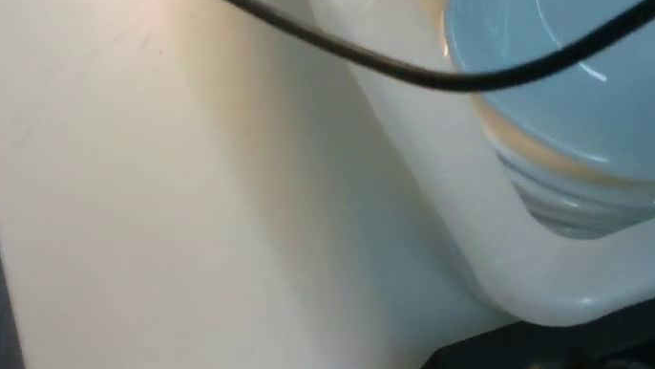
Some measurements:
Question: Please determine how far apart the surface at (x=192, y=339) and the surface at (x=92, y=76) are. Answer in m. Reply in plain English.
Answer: A straight line from the surface at (x=192, y=339) to the surface at (x=92, y=76) would be 0.159 m long.

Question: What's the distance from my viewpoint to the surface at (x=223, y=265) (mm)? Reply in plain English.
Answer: The z-distance from the camera to the surface at (x=223, y=265) is 424 mm.

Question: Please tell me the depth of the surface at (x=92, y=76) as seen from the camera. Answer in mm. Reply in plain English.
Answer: The surface at (x=92, y=76) has a depth from the camera of 468 mm.

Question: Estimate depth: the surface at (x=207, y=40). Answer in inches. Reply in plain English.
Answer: The estimated depth of the surface at (x=207, y=40) from the camera is 18.8 in.

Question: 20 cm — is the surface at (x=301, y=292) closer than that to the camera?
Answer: Nope.

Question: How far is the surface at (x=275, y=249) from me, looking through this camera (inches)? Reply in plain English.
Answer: Along the camera's viewing axis, the surface at (x=275, y=249) is 16.8 in out.

